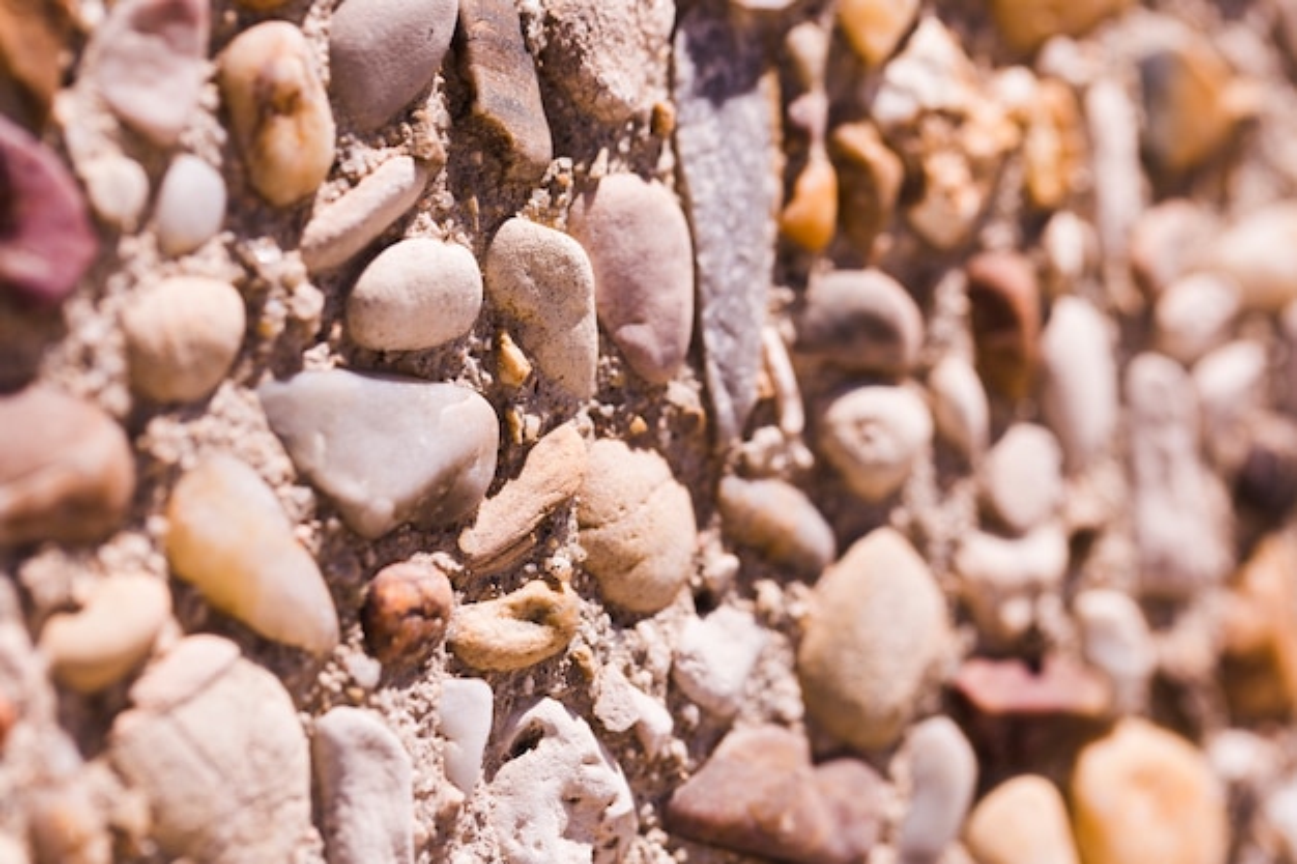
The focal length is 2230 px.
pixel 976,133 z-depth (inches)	9.8
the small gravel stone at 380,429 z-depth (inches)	7.6
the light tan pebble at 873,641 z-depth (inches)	9.4
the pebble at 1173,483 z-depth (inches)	11.0
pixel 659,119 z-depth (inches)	8.6
